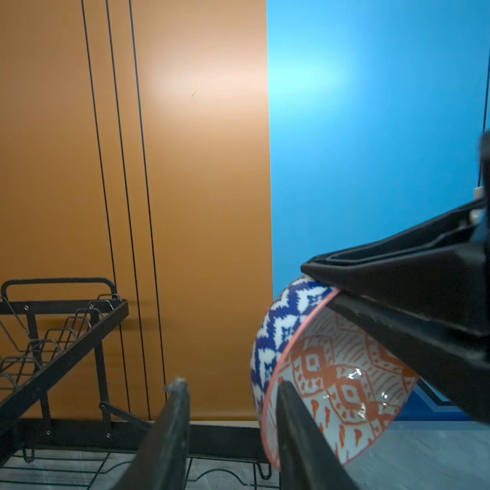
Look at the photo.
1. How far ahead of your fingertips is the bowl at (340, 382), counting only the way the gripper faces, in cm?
Approx. 5.4 cm.
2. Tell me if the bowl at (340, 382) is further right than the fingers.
Yes
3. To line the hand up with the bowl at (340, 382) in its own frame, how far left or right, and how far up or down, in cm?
6.8 cm right, 6.4 cm down.
